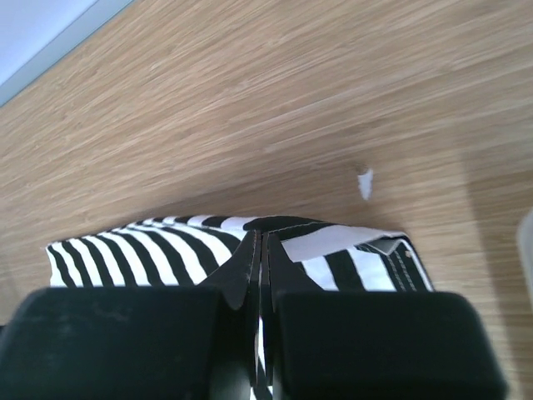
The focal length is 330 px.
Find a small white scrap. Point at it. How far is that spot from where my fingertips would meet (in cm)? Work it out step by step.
Where the fingertips would meet: pixel (261, 239), depth: about 14.9 cm
Small white scrap: pixel (365, 177), depth: about 20.9 cm
Ahead = object depth - fingertip depth = 20.9 - 14.9 = 6.0 cm
Right of the fingertips: about 6.5 cm
Down from the fingertips: about -3.2 cm
Distance = sqrt(ahead^2 + right^2 + down^2) = sqrt(6.0^2 + 6.5^2 + (-3.2)^2) = 9.4 cm
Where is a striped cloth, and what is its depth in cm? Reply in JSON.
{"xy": [171, 250], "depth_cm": 30.4}
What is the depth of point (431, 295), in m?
0.03
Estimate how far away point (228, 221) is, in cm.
26.3
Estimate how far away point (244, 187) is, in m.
0.26
